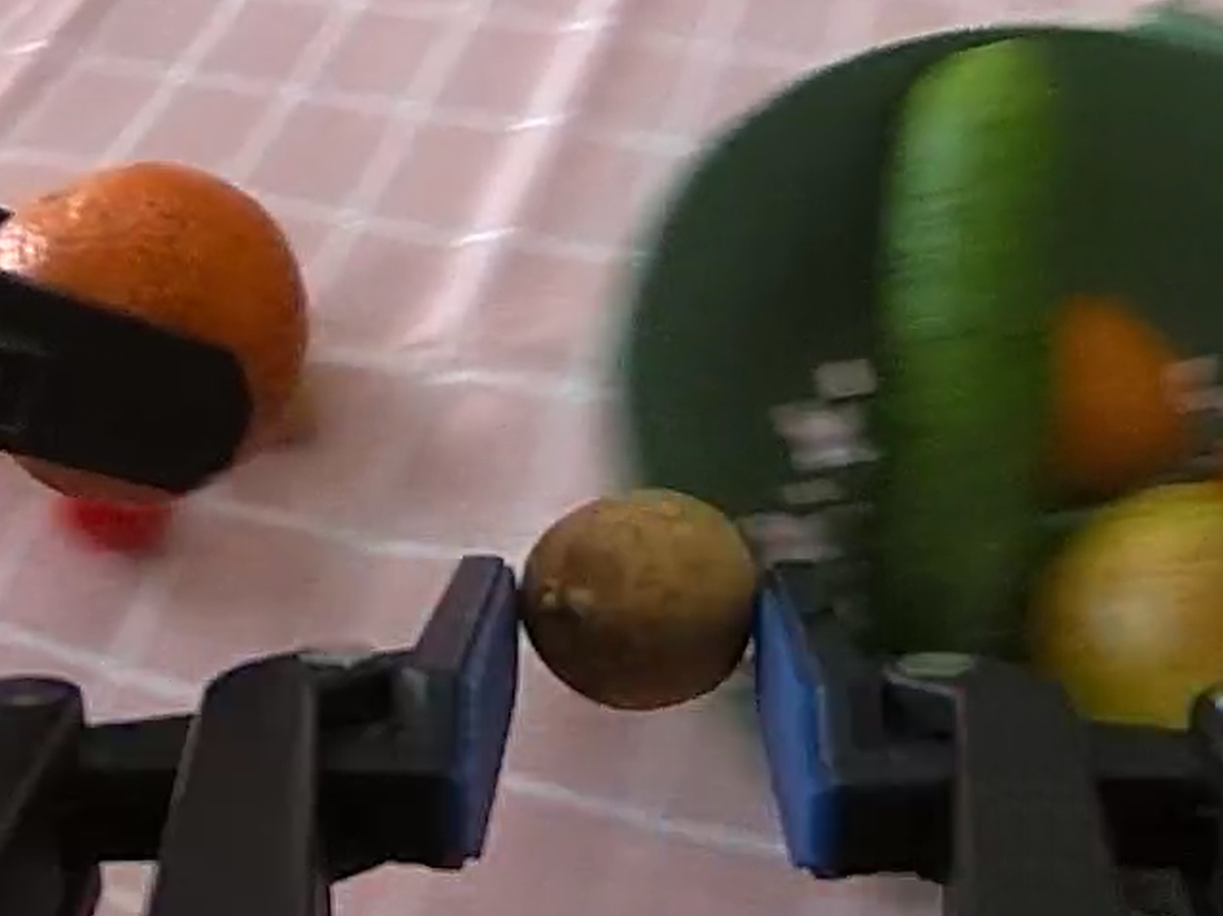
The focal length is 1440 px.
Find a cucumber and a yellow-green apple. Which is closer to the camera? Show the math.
Cucumber: pixel (962, 346), depth ≈ 25.6 cm
Yellow-green apple: pixel (1202, 625), depth ≈ 21.7 cm
Compare the depths: 21.7 < 25.6
Closer: yellow-green apple
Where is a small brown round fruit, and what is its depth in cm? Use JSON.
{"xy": [640, 596], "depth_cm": 13.7}
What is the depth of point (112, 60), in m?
0.421
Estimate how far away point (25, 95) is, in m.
0.409
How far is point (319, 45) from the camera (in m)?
0.425
